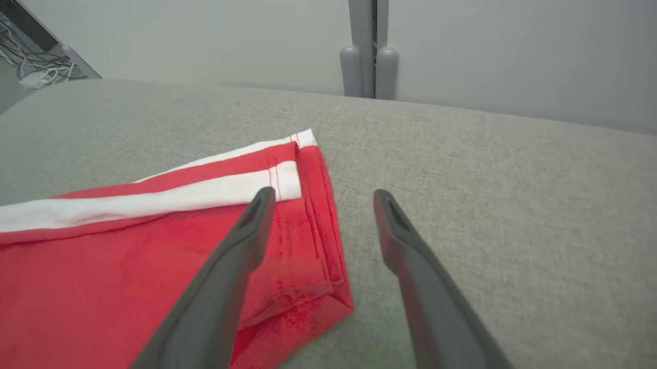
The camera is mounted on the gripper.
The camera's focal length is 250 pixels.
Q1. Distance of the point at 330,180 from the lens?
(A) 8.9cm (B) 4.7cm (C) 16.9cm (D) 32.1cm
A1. C

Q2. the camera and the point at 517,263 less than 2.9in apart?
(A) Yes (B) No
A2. B

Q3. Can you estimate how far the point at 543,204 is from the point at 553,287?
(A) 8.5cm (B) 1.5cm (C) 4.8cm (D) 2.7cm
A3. C

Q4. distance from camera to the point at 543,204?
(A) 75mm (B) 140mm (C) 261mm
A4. B

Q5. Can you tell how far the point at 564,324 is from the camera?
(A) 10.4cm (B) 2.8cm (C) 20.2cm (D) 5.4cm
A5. A

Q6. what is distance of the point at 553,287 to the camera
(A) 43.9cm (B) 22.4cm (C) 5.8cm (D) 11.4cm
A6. D

